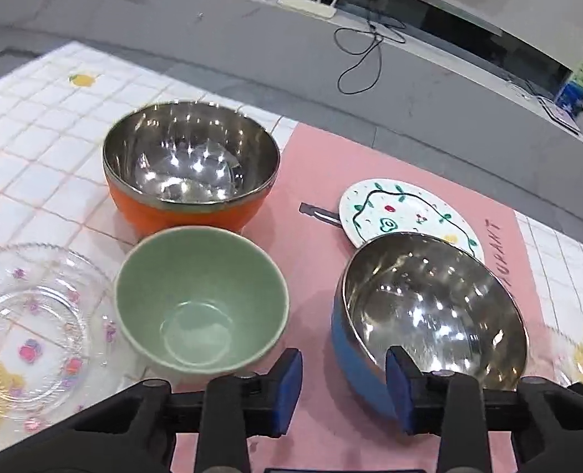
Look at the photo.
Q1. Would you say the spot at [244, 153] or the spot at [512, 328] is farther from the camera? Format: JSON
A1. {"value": "spot at [244, 153]"}

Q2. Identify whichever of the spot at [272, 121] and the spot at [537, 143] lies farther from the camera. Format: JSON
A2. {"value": "spot at [537, 143]"}

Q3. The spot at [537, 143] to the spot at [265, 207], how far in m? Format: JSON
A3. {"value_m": 1.335}

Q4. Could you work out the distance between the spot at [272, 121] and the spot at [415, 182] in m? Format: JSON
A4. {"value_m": 0.177}

